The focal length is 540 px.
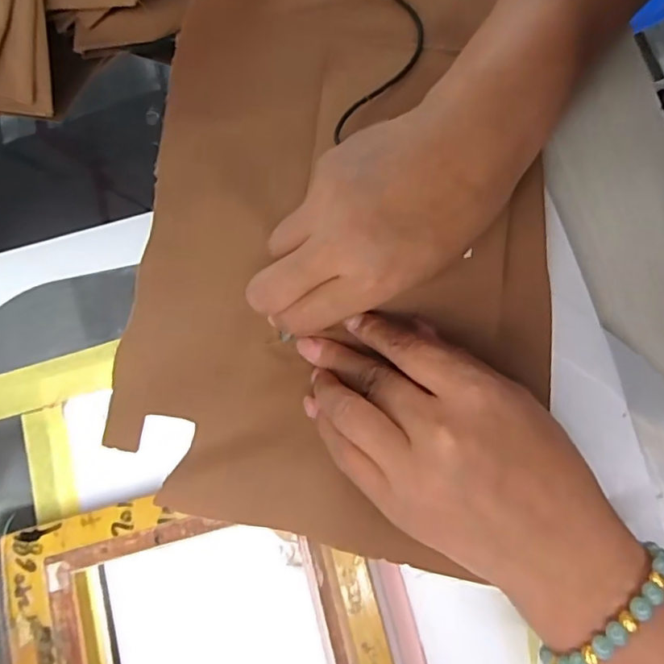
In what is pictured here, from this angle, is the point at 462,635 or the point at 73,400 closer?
the point at 462,635

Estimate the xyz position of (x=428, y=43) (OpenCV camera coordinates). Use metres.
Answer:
(0.054, -0.163, 0.284)

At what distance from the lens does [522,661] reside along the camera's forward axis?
26.9cm

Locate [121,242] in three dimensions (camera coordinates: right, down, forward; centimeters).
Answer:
(-12.0, -5.3, 31.2)

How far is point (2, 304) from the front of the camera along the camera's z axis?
1.059 feet

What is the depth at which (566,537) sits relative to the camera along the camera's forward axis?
0.706ft

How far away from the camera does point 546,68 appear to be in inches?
8.47

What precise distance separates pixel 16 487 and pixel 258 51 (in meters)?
0.278

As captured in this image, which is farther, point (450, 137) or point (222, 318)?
point (222, 318)

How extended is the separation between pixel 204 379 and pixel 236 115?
0.485 feet

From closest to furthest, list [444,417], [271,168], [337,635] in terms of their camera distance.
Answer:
[444,417] < [337,635] < [271,168]

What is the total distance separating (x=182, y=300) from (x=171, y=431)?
0.069 m

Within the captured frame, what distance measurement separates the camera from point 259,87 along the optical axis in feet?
0.985

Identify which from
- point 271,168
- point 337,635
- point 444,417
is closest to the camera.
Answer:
point 444,417

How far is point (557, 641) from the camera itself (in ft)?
0.741

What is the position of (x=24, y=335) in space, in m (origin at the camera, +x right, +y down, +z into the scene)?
(-0.174, 0.000, 0.321)

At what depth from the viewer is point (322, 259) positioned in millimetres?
228

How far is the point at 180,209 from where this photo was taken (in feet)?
0.982

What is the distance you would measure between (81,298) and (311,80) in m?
0.182

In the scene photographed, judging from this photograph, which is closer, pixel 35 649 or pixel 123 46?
pixel 35 649

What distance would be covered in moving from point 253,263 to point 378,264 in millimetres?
96

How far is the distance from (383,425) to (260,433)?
0.078 m

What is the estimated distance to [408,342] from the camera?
9.78 inches
